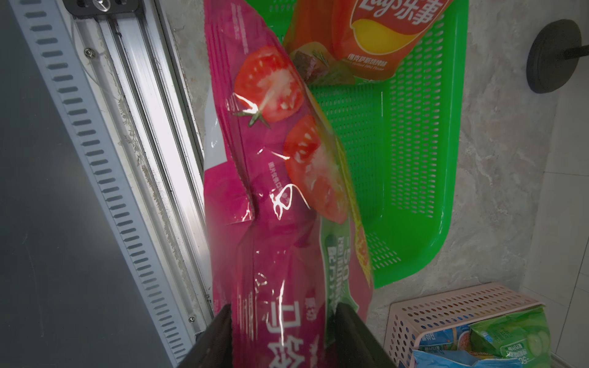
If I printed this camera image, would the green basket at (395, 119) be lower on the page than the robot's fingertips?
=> No.
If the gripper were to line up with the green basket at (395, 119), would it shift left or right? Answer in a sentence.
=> To center on the green basket at (395, 119), the arm must translate right.
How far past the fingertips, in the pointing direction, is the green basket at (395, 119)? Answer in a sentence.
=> Along the tool axis, the green basket at (395, 119) sits beyond the tool tip by 26.7 centimeters.
